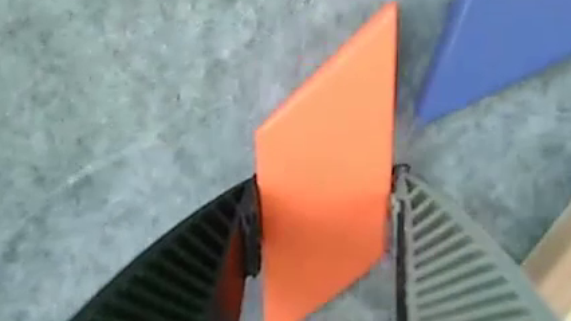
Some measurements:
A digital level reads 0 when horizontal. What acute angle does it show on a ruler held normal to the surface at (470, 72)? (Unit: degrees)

About 86°

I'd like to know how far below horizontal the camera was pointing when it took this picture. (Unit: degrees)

About 62°

